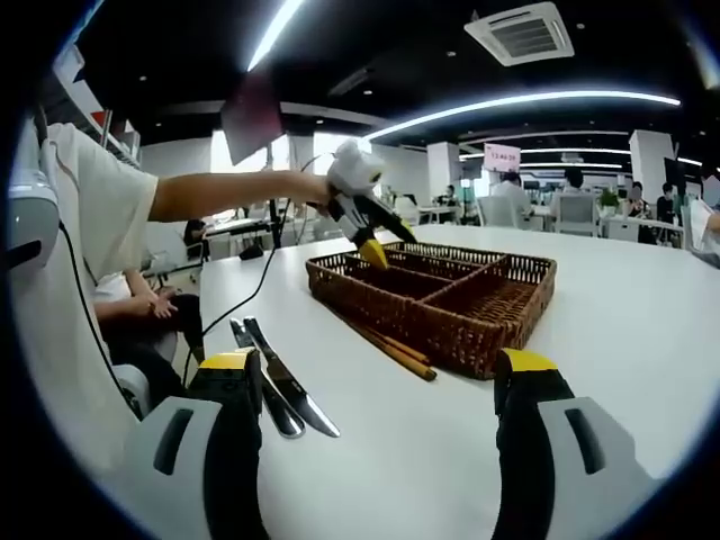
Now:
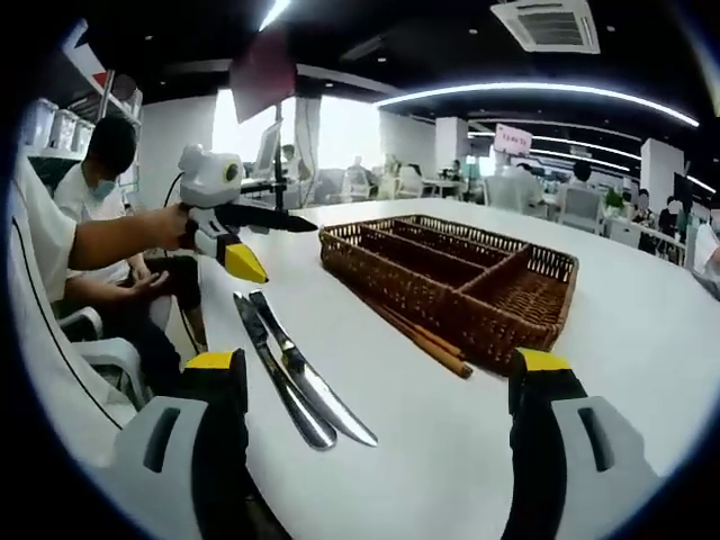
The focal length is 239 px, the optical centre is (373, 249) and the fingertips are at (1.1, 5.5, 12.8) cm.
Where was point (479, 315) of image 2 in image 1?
[438, 321]
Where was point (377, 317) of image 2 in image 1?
[353, 333]
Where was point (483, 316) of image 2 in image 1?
[441, 322]
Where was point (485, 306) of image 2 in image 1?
[441, 312]
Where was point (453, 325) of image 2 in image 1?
[418, 334]
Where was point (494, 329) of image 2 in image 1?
[453, 332]
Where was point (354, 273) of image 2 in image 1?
[335, 297]
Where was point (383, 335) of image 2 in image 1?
[358, 349]
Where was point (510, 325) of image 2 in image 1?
[465, 327]
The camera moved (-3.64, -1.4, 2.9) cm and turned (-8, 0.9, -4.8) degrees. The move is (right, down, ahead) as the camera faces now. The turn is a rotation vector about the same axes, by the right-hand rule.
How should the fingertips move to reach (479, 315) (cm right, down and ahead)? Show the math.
Match in image 1: (438, 321)
Lens distortion: too large to triangulate
Depth by eye ≈ 17.3 cm
Right of the camera ≈ 8.5 cm
Down from the camera ≈ 5.3 cm
From the fingertips = (right, down, depth) - fingertips = (8.5, 5.3, 17.3) - (1.1, 5.5, 12.8) = (7.4, -0.2, 4.5) cm
Between the fingers? no
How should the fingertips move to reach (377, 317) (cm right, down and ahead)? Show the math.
Match in image 1: (353, 333)
Lens distortion: small
Without the rotation = (353, 333) rotated by (8, -0.9, 4.8) degrees = (345, 295)
Parallax in x = 345 - 377 = -32 px
Pixels from centre = 345 - 373 = -28 px
Depth = (focal length · move right - pixels from centre · move ahead) / parallax = (239 · (-3.64) - (-28) · 2.9) / (-32) = (-869.96 - (-81.2)) / (-32) = -788.76 / (-32) = 24.6 cm
Right of the camera ≈ 0.4 cm
Down from the camera ≈ 7.3 cm
From the fingertips = (right, down, depth) - fingertips = (0.4, 7.3, 24.6) - (1.1, 5.5, 12.8) = (-0.7, 1.8, 11.8) cm
Between the fingers? no
